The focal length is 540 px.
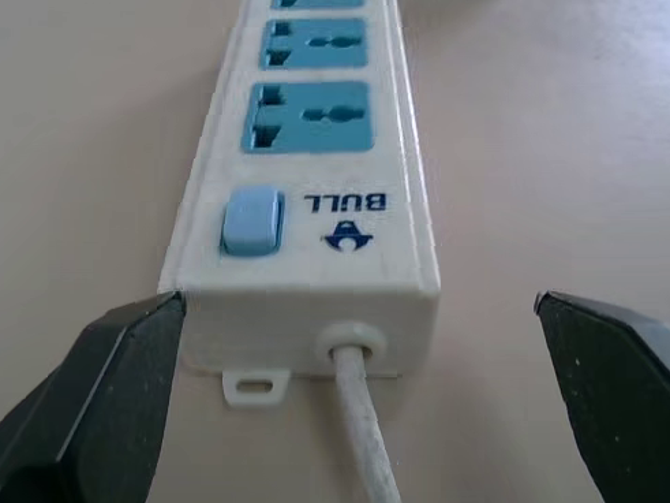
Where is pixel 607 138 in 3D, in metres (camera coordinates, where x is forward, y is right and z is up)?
(0.201, 0.099, 0.041)

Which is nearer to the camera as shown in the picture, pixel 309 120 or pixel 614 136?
pixel 309 120

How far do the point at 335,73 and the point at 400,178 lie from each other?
0.164ft

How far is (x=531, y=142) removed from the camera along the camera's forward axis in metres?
0.20

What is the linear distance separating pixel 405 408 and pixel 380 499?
29 millimetres

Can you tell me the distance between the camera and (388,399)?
0.13 m

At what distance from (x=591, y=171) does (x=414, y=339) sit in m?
0.11

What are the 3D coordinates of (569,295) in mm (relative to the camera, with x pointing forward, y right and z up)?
(100, 43, -8)

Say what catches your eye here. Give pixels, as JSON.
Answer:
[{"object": "cord", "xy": [369, 459]}]

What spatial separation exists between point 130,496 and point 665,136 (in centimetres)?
21.2

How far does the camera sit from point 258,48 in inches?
6.61

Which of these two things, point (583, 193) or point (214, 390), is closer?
point (214, 390)

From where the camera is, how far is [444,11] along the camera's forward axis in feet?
0.88

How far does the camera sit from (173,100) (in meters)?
0.22

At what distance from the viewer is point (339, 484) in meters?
0.11

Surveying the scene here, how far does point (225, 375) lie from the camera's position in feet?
0.42

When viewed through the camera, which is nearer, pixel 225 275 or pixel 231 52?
pixel 225 275

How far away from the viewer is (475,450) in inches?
4.56
